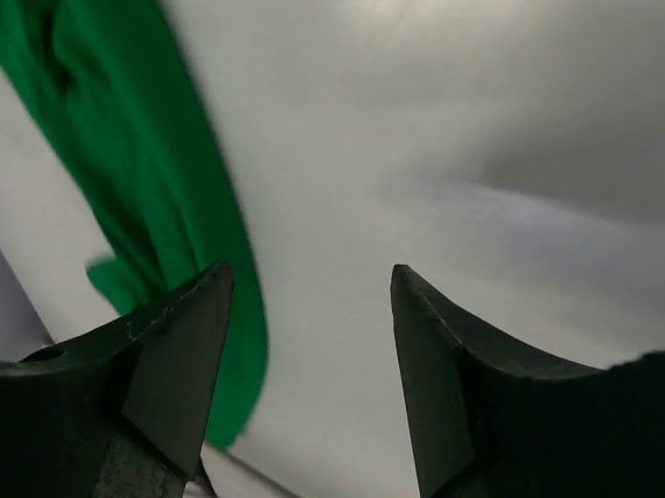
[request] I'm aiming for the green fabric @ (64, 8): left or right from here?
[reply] left
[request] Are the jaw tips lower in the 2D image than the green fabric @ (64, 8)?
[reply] yes
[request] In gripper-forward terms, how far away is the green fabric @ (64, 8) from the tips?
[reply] about 15.7 cm
